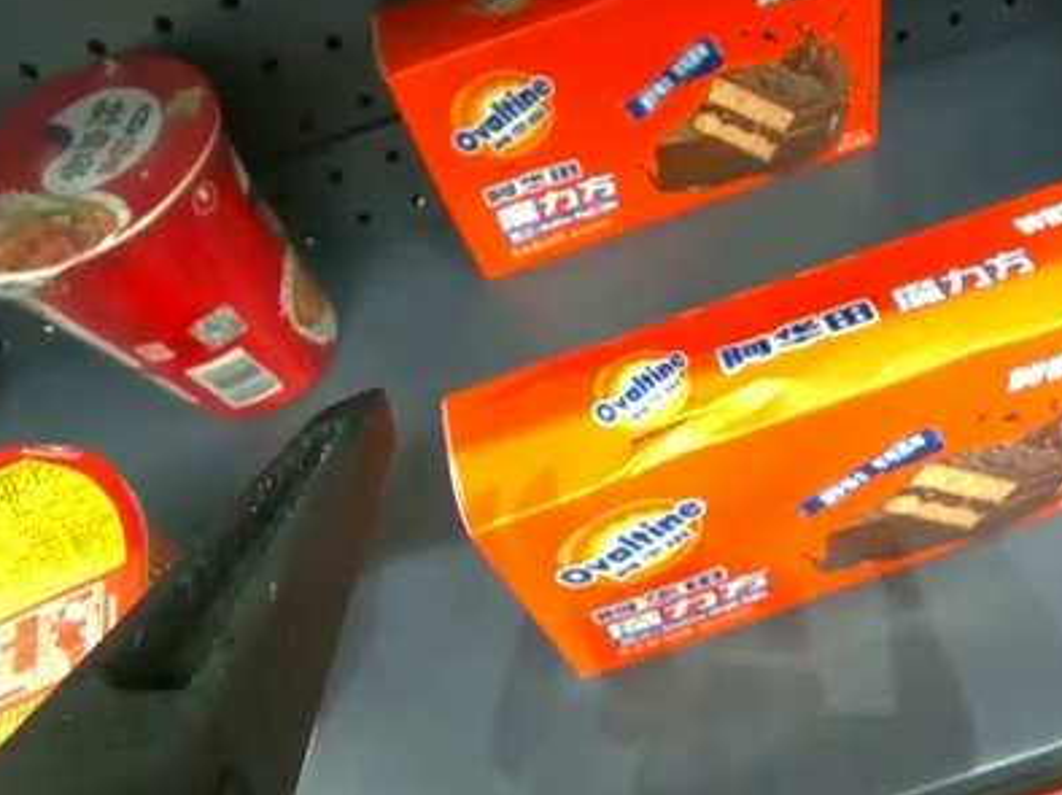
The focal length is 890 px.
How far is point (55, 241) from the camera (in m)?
0.262
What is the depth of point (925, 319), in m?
0.198
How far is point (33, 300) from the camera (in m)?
0.271
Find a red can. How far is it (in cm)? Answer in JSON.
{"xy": [106, 222], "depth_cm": 26.3}
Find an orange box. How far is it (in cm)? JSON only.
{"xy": [723, 464], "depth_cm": 20.1}
